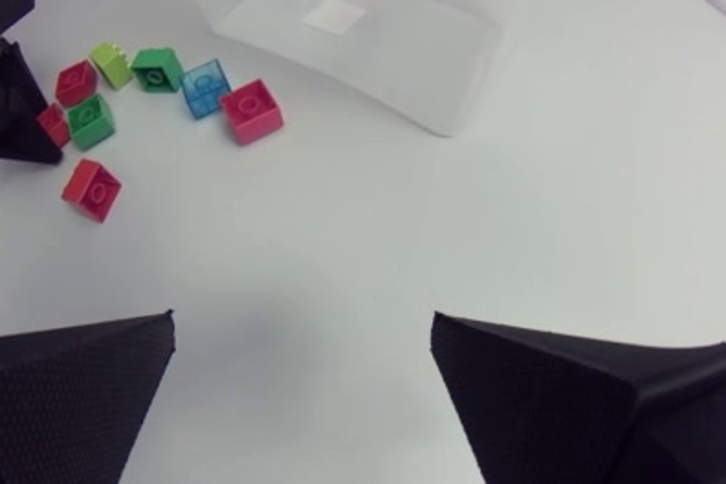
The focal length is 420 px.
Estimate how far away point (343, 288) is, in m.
0.226
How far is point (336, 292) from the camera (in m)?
0.225
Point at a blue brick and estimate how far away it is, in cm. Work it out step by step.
Location: (204, 81)
Opposite edges: (185, 100), (226, 79)
Size in pixels = √((226 − 185)² + (100 − 79)²) = 46 px
True size ≈ 3.2 cm
Depth = focal length × true size ÷ size in pixels = 420 × 3.2 ÷ 46 = 29.2 cm
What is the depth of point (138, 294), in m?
0.239
